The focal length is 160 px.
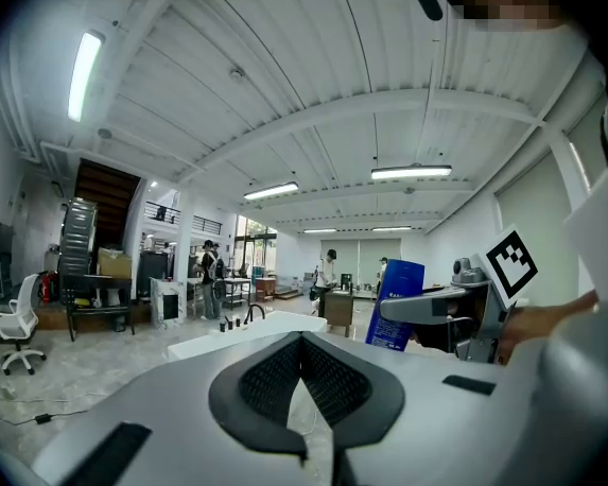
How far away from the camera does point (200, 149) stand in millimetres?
2088

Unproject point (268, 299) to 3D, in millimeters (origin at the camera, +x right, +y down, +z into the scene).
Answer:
(-1169, 1896, 5083)

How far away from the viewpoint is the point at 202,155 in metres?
2.26

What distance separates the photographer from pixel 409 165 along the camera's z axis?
231.0 centimetres

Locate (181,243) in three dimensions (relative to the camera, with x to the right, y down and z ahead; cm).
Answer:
(-244.2, -1.9, 275.3)

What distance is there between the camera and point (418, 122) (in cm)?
145.8

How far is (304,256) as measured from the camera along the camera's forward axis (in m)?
5.52

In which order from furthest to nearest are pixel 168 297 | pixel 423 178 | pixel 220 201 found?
pixel 220 201 > pixel 423 178 > pixel 168 297

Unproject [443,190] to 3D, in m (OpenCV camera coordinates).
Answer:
(2.693, -1.058, 2.516)

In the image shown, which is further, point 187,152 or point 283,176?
point 283,176

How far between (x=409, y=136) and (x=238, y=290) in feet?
16.94

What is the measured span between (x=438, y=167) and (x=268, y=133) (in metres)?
2.29

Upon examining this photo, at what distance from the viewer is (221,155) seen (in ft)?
6.77

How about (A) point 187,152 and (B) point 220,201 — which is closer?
(A) point 187,152

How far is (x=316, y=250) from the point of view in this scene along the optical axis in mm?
5426

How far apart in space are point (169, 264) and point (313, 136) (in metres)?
3.72

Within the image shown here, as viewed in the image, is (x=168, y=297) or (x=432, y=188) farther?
(x=432, y=188)

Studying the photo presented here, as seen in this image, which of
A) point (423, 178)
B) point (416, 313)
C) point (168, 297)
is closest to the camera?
point (416, 313)

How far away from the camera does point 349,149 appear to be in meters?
2.16

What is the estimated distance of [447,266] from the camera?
12.603 ft

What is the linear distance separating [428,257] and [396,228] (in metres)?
1.58

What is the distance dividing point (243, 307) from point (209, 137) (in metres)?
3.90

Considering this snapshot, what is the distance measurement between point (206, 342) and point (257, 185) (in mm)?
3125
